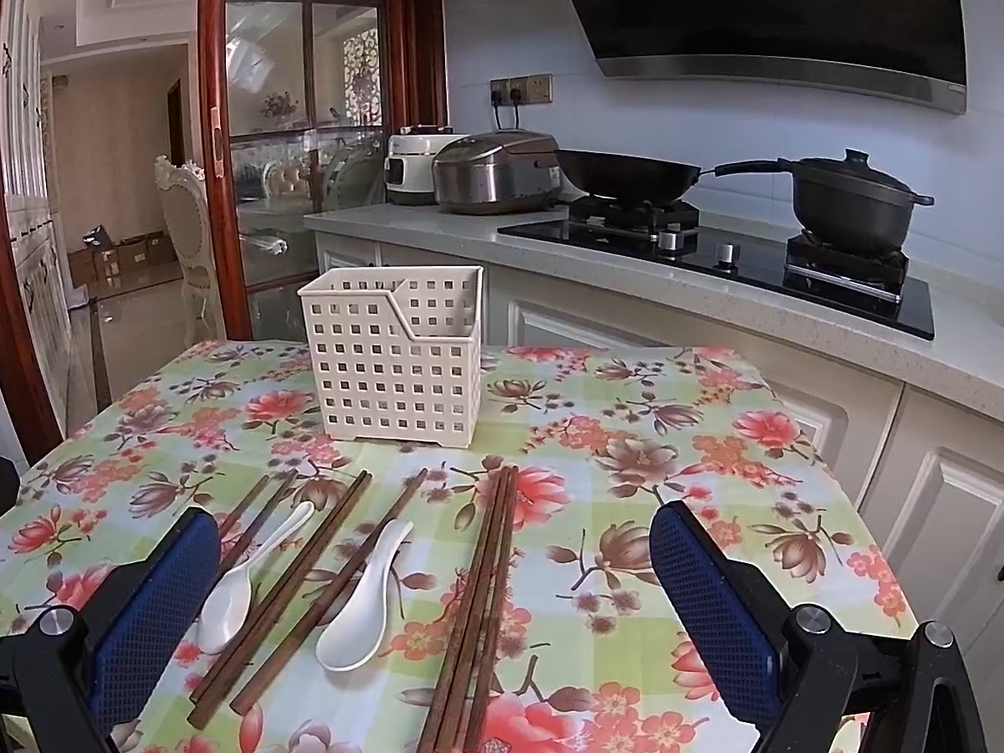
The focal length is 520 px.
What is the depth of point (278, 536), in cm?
35.8
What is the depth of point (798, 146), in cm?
86.2
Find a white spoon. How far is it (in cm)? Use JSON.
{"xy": [356, 632], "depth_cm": 27.0}
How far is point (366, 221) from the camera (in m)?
1.274
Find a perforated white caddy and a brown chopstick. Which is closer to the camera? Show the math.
Perforated white caddy: at (392, 338), depth ≈ 42.8 cm
Brown chopstick: at (263, 678), depth ≈ 24.6 cm
Compare the depths: 24.6 < 42.8
Closer to the camera: brown chopstick
